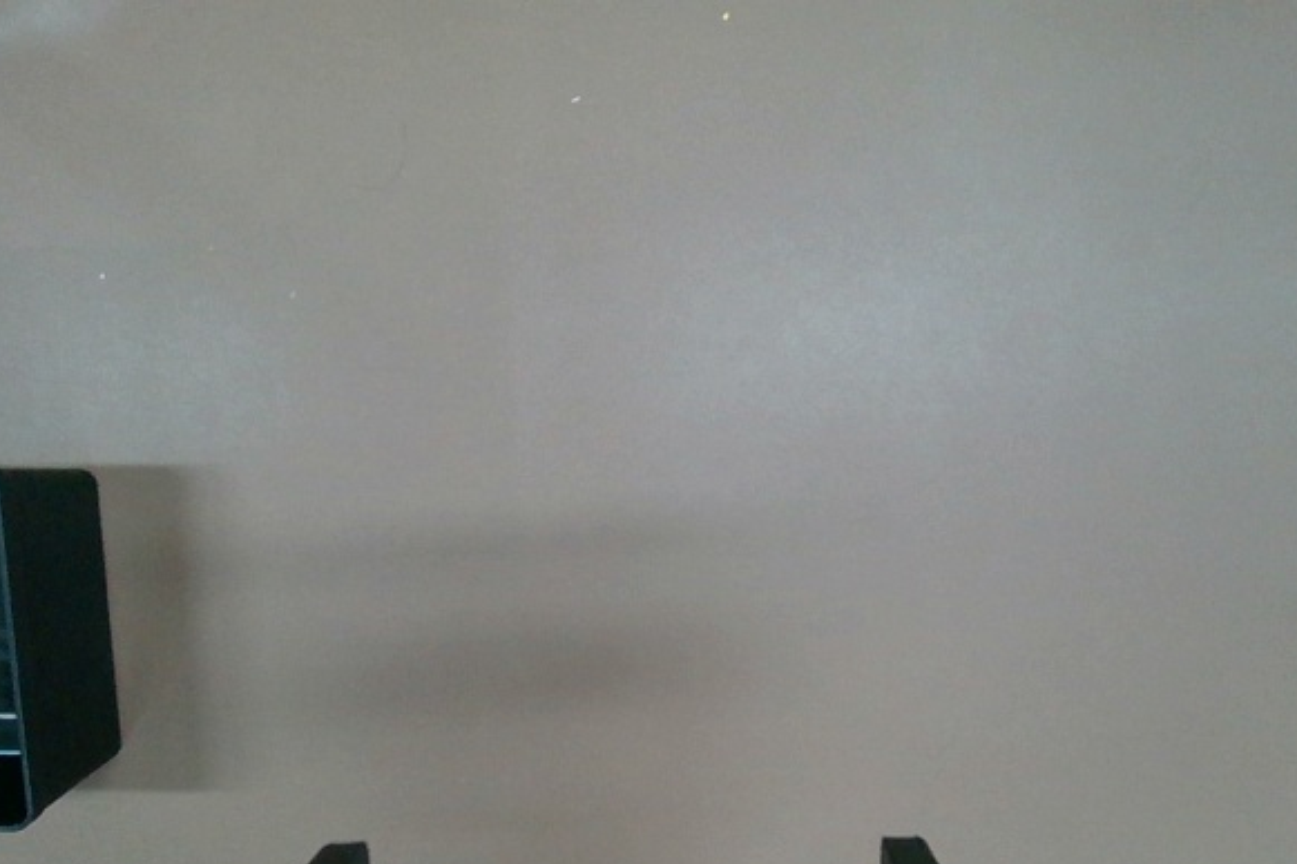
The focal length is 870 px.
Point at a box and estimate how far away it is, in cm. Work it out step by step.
Location: (43, 648)
Endpoints: (42, 469), (42, 813)
Apparent size = 813 - 469 = 344 px
Actual size: about 22.9 cm
Distance = focal length * actual size / apparent size = 870 * 22.9 / 344 = 57.9 cm
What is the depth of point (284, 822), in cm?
67.2
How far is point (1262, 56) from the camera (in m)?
0.57
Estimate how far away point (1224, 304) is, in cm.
58.9
